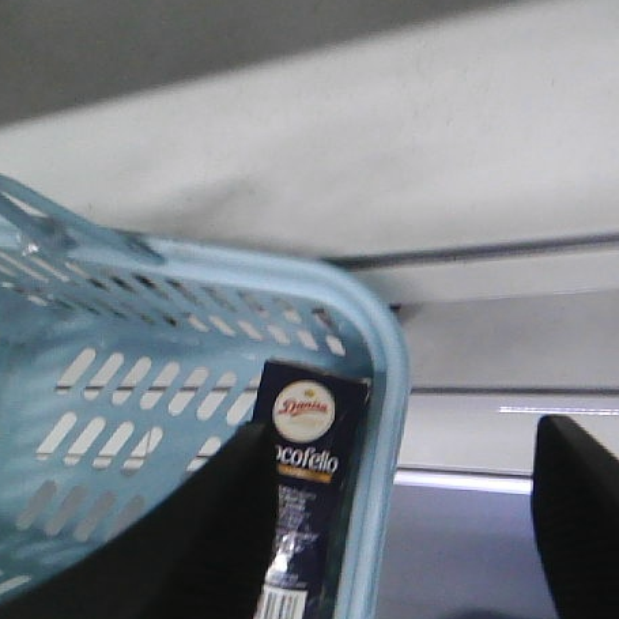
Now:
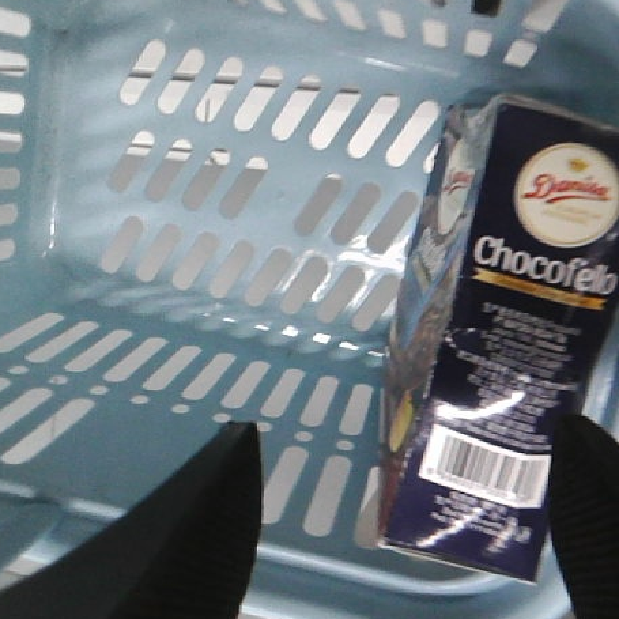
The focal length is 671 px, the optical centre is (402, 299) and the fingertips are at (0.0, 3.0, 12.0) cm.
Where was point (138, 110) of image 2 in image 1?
[67, 398]
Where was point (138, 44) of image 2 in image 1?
[75, 351]
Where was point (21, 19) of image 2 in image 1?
out of view
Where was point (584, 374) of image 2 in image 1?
[324, 527]
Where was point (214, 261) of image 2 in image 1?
[111, 514]
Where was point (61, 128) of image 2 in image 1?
[5, 412]
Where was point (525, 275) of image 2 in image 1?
[279, 460]
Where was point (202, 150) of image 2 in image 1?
[112, 425]
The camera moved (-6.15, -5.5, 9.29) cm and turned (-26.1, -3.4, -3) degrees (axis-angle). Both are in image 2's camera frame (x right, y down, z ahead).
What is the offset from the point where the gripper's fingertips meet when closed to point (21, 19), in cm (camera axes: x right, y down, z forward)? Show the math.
In image 1: out of view, so can't triangulate
Estimated depth ≈ 27.9 cm
Right of the camera = (x - centre x) · depth / focal length = (21 - 402) · 27.9 / 671 = -15.8 cm
Down from the camera = (y - centre y) · depth / focal length = (19 - 299) · 27.9 / 671 = -11.6 cm
Offset = (right, down, depth) - fingertips = (-15.8, -11.6, 27.9) - (0.0, 3.0, 12.0) = (-15.8, -14.6, 15.9) cm
Is that point where the fingertips would close? no
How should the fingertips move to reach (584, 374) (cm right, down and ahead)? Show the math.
In image 1: (324, 527)
Lens distortion: small
Without the rotation = (324, 527) rotated by (26.1, 3.4, 3) degrees = (364, 209)
Shift in x = 364 - 584 = -220 px
Pixels from centre = 364 - 402 = -38 px
Depth = (focal length · move right - pixels from centre · move ahead) / shift = (671 · (-6.15) - (-38) · 9.29) / (-220) = (-4126.65 - (-353.02)) / (-220) = -3773.63 / (-220) = 17.2 cm
Right of the camera = (x - centre x) · depth / focal length = (584 - 402) · 17.2 / 671 = 4.7 cm
Down from the camera = (y - centre y) · depth / focal length = (374 - 299) · 17.2 / 671 = 1.9 cm
Offset = (right, down, depth) - fingertips = (4.7, 1.9, 17.2) - (0.0, 3.0, 12.0) = (4.7, -1.1, 5.2) cm
Is that point where the fingertips would close? no
